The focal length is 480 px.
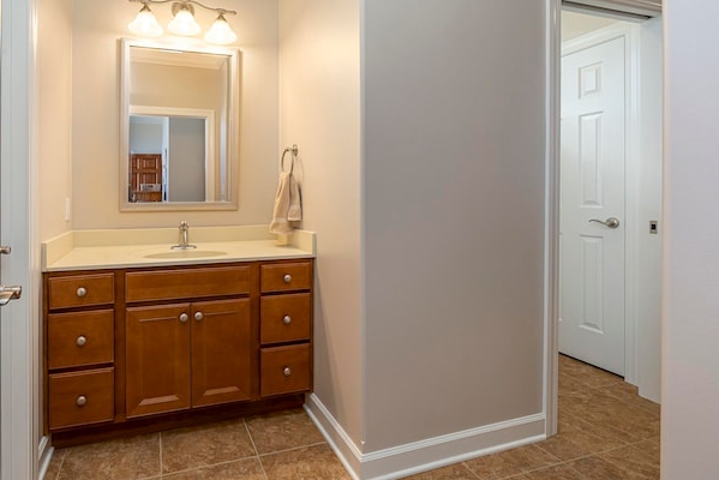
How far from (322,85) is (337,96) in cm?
24

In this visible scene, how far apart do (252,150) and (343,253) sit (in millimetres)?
1215

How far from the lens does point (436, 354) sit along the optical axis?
198 centimetres

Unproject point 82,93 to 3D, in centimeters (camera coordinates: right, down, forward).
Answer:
(-146, -77, 253)

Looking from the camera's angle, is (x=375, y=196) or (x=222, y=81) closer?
(x=375, y=196)

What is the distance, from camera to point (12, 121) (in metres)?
1.62

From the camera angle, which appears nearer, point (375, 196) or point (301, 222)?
point (375, 196)

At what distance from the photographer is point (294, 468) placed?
1.96 metres

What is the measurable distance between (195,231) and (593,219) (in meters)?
2.52

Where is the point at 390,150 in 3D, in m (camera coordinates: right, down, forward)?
(0.12, -0.34, 1.86)

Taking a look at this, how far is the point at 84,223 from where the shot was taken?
2577 millimetres

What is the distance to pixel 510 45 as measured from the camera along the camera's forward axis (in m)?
2.08

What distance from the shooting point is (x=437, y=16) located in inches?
75.7

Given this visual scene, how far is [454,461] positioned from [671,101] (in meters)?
1.64

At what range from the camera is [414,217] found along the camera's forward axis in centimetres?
191

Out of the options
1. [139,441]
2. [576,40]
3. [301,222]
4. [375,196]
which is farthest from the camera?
[576,40]

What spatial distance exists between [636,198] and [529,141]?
1.15m

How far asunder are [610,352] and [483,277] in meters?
1.57

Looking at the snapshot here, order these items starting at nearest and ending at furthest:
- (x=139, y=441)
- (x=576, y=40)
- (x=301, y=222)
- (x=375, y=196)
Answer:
(x=375, y=196), (x=139, y=441), (x=301, y=222), (x=576, y=40)

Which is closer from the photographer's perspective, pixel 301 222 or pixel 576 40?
pixel 301 222

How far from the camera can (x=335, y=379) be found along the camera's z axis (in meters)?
2.15

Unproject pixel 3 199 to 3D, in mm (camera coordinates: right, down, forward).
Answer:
(-1210, -136, 1619)

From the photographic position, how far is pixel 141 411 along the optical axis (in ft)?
7.02
